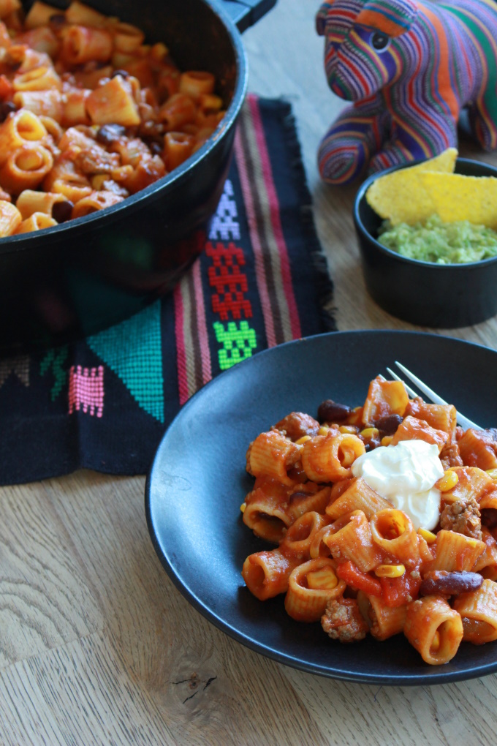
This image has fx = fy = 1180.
Q: Let me know the depth of the stuffed animal's leg located at 351,145. I need it in mm. Number only.
A: 816
Q: Find out if the dollop of sour cream located at 406,478 is farther than 1000 mm from the camera
A: Nope.
Q: Quick one: depth of the yellow corn chip located at 408,190? I need it in mm. Number only.
A: 735
Q: Given the tube-shaped pasta located at 433,629 and point 36,360, return the one farther from the camera.
A: point 36,360
Q: How far is the silver fork located at 429,394 located from the stuffed animal's leg located at 351,145? I need it in mm. Number only.
A: 245
